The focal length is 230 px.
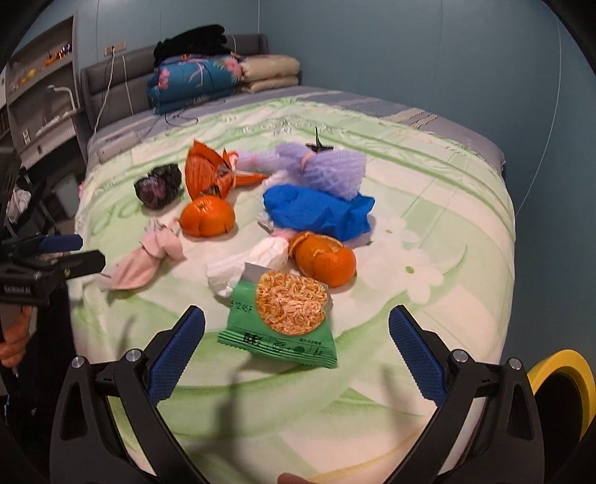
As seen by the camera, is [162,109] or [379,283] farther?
[162,109]

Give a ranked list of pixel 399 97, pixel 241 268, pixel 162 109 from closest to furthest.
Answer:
pixel 241 268
pixel 162 109
pixel 399 97

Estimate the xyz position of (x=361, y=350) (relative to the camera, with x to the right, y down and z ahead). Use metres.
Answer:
(0.047, 0.079, 0.149)

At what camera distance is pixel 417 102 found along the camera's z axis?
1.207m

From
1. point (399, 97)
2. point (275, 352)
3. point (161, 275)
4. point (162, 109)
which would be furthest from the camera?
point (399, 97)

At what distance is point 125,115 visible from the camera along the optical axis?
3.956ft

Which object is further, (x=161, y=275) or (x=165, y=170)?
(x=165, y=170)

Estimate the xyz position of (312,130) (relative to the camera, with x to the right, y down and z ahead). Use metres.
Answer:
(0.037, -0.285, 0.541)

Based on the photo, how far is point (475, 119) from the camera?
3.181ft

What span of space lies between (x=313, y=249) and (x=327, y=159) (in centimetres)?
11.2

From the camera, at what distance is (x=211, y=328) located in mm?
163

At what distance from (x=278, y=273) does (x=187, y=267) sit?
122 millimetres

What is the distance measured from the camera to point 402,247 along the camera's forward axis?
0.226 meters

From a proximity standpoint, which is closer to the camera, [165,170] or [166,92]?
[165,170]

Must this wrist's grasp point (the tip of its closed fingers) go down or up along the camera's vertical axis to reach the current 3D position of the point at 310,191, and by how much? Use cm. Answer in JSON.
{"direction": "up", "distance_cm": 8.8}

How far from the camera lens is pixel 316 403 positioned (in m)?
0.123

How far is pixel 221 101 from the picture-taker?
1.230 meters

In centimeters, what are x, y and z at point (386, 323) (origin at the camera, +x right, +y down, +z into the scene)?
(7.0, 6.5, 16.3)

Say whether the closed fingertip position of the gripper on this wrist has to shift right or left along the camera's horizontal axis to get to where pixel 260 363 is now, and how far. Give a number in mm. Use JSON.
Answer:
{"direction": "left", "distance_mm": 28}

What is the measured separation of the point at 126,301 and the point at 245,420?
16.1 centimetres

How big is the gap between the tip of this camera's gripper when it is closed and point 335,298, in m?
0.066

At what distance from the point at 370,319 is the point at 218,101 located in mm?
1577

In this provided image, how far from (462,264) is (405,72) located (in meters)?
1.620

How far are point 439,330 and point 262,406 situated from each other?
0.148 metres

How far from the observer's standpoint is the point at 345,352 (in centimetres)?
15.0

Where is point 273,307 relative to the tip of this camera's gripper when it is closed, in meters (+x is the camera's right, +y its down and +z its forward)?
(-0.016, 0.003, 0.002)

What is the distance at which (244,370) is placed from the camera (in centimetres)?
14.0
